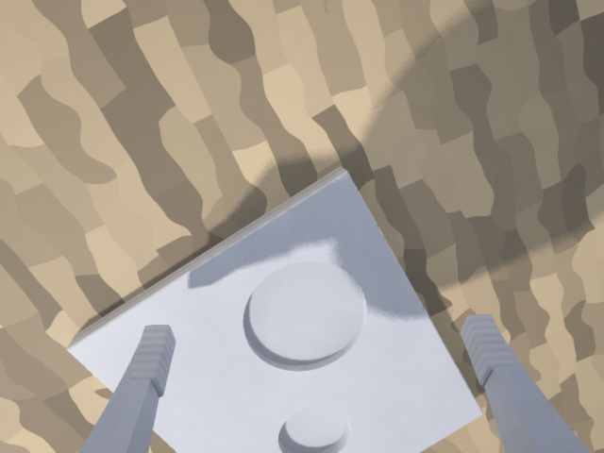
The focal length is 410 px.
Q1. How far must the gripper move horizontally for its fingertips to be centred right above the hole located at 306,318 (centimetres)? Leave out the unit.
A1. 1

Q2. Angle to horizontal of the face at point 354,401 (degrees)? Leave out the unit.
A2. 0

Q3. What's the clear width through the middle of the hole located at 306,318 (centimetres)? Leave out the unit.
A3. 5

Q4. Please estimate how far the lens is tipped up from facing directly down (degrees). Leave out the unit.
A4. 22

